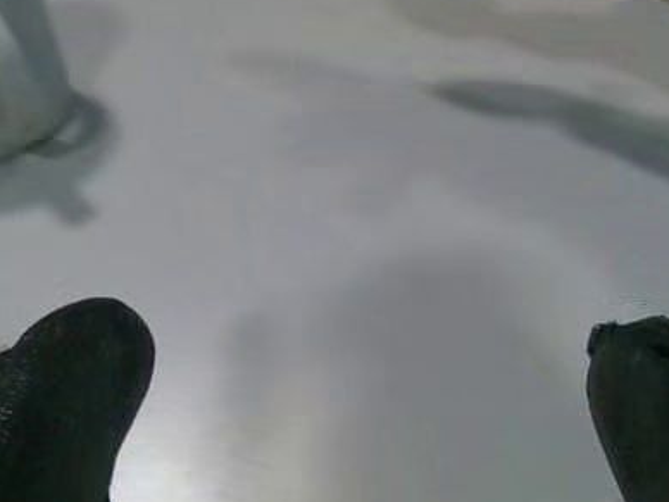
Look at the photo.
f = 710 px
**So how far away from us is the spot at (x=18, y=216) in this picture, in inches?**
10 inches from the camera.

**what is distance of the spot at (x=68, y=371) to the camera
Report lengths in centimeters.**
8 centimeters, roughly.

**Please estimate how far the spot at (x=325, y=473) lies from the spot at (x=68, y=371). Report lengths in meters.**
That's roughly 0.12 meters.

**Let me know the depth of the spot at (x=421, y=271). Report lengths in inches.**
Roughly 9 inches.

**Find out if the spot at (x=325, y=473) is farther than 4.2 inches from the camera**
Yes

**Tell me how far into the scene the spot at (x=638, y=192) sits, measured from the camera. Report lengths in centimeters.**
Approximately 26 centimeters.

